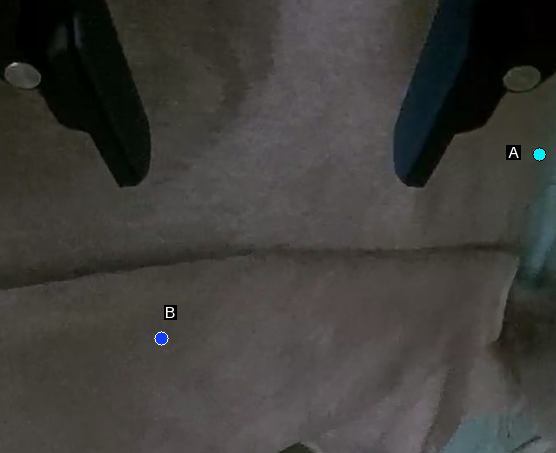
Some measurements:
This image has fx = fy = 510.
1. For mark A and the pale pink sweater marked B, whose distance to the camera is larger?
Mark A.
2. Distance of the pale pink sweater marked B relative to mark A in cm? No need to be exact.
Around 32 centimeters.
